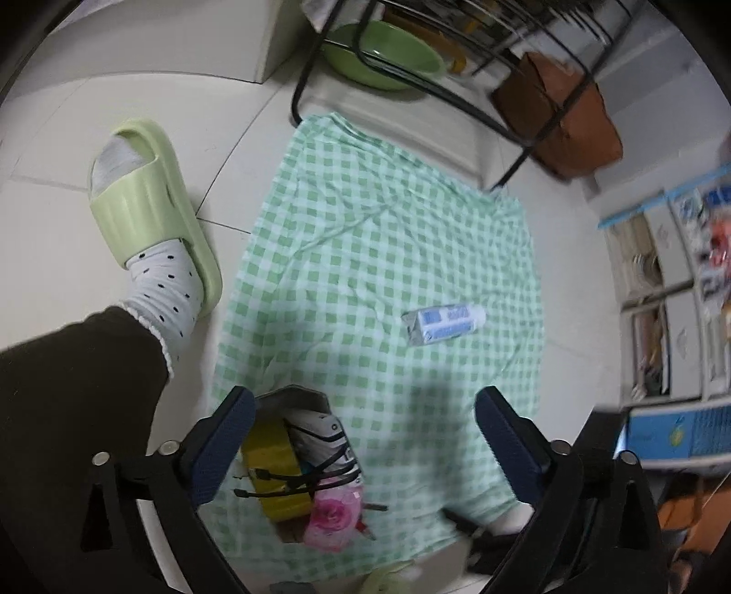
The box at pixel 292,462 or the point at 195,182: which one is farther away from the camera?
The point at 195,182.
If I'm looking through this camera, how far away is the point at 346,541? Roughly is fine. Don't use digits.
Twenty centimetres.
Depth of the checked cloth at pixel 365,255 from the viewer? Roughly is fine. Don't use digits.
Forty centimetres.
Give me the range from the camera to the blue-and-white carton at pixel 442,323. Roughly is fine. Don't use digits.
Thirty-seven centimetres.
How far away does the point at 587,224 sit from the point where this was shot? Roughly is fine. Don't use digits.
Eighty-three centimetres.
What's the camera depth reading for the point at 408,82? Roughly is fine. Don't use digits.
Thirty-one centimetres.
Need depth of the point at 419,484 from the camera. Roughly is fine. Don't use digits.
Thirty-five centimetres.
